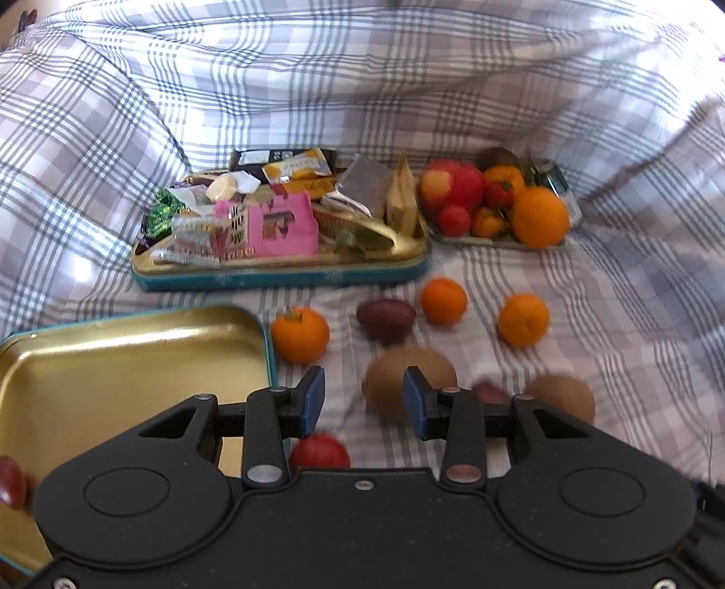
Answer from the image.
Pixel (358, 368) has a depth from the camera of 24 centimetres.
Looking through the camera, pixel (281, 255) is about 29 centimetres away.
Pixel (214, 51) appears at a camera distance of 29 centimetres.
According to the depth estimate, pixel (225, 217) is 30 centimetres from the camera.
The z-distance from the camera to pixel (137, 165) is 33 centimetres.
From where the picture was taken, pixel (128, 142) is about 31 centimetres away.
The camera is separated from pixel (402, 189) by 32 centimetres.
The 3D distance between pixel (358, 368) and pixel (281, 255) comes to 12 centimetres.
